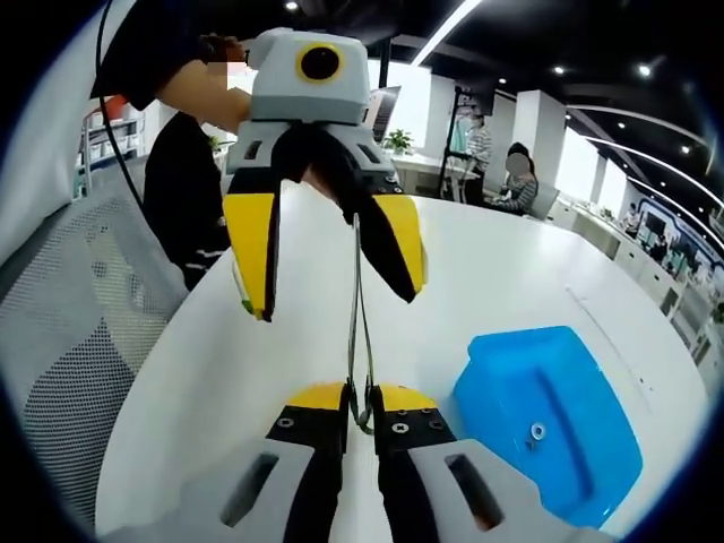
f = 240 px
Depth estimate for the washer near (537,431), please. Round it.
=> It's 0.12 meters away.
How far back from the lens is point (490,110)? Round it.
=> About 1.22 meters.
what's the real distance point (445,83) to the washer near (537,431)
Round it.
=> My estimate is 4.91 meters.
